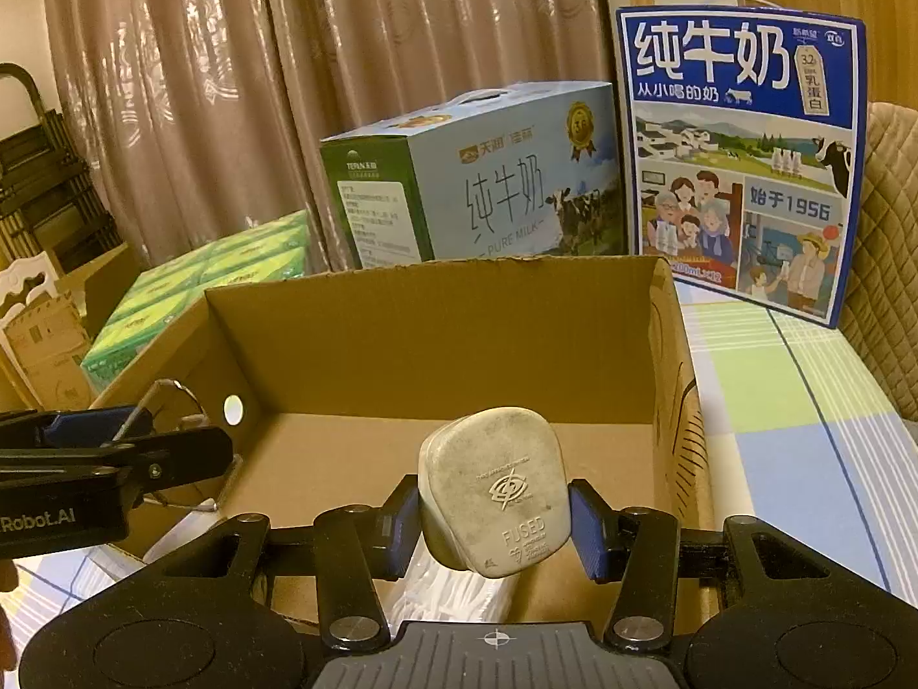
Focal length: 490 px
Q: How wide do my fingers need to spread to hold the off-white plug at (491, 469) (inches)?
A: ~1.6 inches
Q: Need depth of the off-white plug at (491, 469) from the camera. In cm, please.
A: ~12.6 centimeters
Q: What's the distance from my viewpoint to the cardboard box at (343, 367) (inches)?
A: ~13.5 inches
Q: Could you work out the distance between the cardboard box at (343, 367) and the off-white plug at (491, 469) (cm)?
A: ~24.5 centimeters
